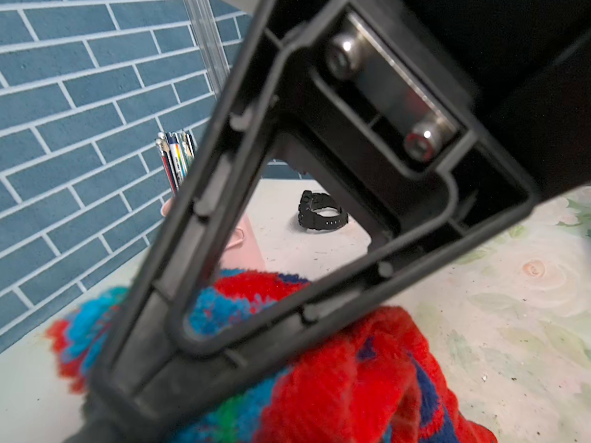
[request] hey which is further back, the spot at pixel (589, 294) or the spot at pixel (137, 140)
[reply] the spot at pixel (137, 140)
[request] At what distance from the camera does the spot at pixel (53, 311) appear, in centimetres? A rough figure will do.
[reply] about 52 cm
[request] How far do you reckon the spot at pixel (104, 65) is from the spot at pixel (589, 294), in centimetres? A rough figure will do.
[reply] about 73 cm
